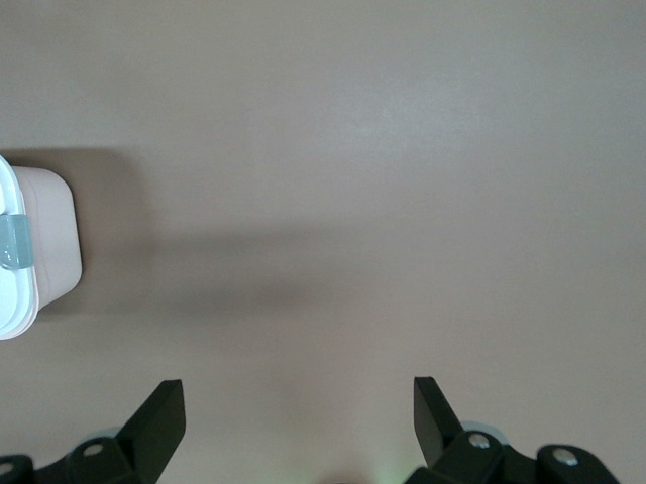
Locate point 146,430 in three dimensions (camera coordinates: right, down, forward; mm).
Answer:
(-54, 57, 118)

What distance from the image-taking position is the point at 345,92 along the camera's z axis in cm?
55.5

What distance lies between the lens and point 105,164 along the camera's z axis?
59.0 centimetres

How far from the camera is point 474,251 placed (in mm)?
592

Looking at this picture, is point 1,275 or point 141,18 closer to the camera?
point 1,275

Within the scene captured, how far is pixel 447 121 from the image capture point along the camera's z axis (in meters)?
0.557

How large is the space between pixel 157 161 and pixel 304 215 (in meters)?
0.235

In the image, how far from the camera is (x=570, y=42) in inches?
20.84

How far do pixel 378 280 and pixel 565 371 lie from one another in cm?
33.9

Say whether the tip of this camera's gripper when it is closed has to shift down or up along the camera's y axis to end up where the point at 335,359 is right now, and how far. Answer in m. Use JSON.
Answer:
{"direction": "down", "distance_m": 0.129}

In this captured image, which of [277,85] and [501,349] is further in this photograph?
[501,349]

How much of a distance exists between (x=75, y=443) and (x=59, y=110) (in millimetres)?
567

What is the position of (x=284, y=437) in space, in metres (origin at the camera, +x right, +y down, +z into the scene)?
(-0.071, 0.333, 0.669)

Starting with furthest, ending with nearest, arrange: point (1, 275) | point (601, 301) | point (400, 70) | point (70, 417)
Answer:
point (70, 417) > point (601, 301) > point (400, 70) > point (1, 275)

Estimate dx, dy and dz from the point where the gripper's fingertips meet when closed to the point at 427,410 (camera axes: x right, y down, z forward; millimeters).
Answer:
(44, -5, -37)

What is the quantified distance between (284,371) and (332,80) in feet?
1.509

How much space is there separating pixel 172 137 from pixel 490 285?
0.532m

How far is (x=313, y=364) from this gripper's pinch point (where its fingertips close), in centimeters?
49.6

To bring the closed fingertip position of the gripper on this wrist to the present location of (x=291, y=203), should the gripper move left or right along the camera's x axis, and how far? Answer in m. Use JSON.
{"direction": "left", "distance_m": 0.041}

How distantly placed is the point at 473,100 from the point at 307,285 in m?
0.365

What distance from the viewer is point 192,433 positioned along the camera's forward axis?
26.55 inches

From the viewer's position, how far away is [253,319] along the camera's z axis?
0.629 meters

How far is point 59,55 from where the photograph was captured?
0.563 m

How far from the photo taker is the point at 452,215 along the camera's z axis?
58.3 centimetres

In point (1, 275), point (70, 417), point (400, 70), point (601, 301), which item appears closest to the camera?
point (1, 275)

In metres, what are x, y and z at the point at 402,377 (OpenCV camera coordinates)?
(0.126, 0.219, 0.637)
